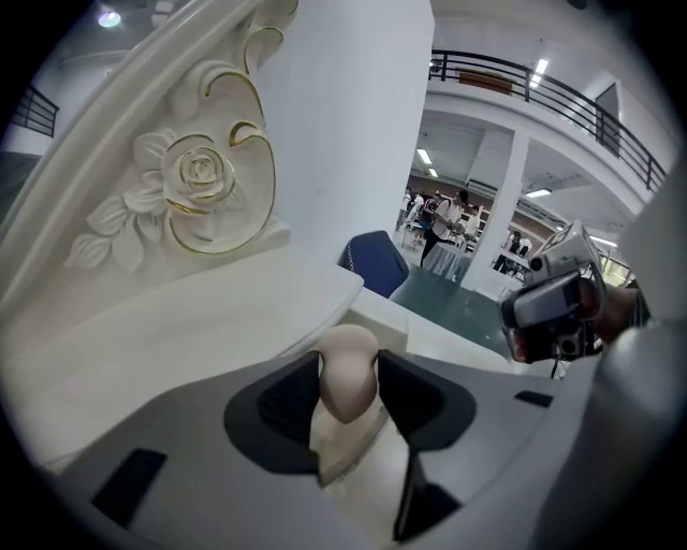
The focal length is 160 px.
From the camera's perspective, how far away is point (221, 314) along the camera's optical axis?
10.7cm

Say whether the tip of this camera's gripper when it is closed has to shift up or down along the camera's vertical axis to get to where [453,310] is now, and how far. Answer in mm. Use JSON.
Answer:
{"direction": "down", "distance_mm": 390}

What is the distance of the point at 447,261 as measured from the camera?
7.756 feet

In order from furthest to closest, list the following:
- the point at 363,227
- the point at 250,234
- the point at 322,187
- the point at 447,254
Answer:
1. the point at 447,254
2. the point at 363,227
3. the point at 322,187
4. the point at 250,234

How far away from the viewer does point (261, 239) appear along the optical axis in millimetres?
183

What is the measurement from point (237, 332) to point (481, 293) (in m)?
3.23

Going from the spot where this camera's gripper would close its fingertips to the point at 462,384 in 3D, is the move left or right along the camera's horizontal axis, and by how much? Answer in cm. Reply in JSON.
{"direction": "right", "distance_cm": 3.7}

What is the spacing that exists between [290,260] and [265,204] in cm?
7.3

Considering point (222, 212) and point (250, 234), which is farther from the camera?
point (250, 234)

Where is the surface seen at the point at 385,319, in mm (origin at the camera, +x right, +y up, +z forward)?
(43, -50, 172)

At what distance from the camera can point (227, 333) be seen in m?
0.09

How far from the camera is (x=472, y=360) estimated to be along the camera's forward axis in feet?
0.68

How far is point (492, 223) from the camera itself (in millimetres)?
1718

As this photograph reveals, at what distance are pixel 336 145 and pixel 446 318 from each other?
186.2 centimetres

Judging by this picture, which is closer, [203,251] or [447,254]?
[203,251]

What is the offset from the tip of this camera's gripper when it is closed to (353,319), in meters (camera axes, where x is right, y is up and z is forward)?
(0.000, 0.000, 0.074)

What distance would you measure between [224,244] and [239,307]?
0.08 metres

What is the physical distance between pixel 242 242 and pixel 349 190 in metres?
0.28

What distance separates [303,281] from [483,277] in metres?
2.91

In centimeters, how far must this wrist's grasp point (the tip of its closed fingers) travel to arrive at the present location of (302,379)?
4.8

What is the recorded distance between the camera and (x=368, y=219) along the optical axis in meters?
0.49

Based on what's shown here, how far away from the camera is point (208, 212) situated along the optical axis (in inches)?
4.54

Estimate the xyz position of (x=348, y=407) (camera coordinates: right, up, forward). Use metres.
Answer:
(0.001, -0.079, 0.080)

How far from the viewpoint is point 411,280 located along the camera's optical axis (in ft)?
7.18

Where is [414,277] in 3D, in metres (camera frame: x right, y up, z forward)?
(1.011, -0.053, 2.297)

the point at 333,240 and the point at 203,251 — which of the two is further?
the point at 333,240

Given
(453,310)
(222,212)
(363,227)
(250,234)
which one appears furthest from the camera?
(453,310)
